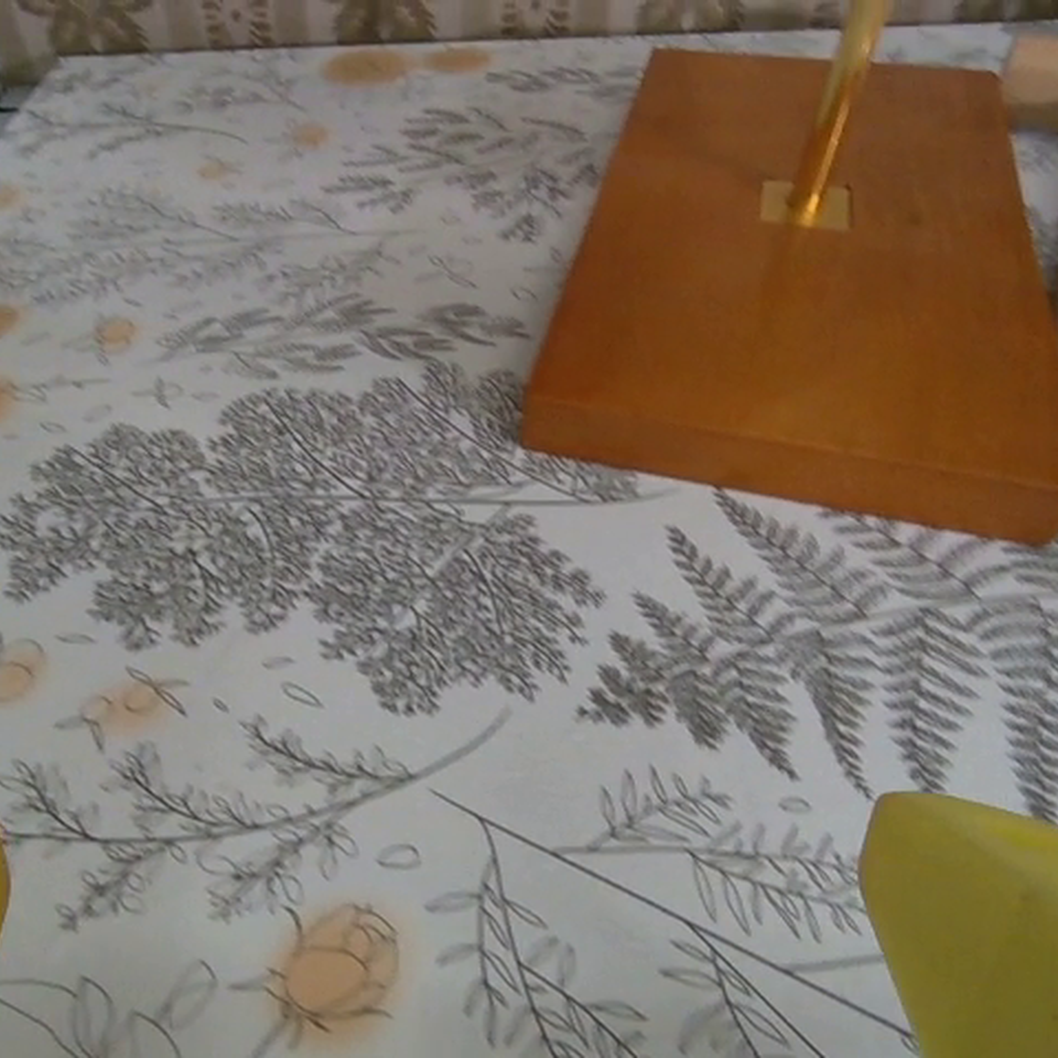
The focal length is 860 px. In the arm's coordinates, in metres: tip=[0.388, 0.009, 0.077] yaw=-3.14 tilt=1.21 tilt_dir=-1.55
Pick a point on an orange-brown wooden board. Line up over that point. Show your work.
Orange-brown wooden board: at (814, 289)
Spot straight below the gripper: (450, 1000)
Error right in the picture ≈ 0.102 m
Error up in the picture ≈ 0.161 m
Picture right, in the arm's axes = (cos(yaw), sin(yaw)) = (cos(-3.14), sin(-3.14)) = (-1.000, -0.002)
Picture up, in the arm's axes = (-sin(yaw), cos(yaw)) = (0.002, -1.000)
Move = error right · picture right + error up · picture up = 0.102 · (-1.000, -0.002) + 0.161 · (0.002, -1.000) = (-0.102, -0.161) m
Goal = tip + move = (0.388, 0.009) + (-0.102, -0.161) = (0.286, -0.152) m
Length of the move = √((-0.102)² + (-0.161)²) = 0.191 m
Lined up before moving (within 0.02 m)? 0.191 ≥ 0.02, so no
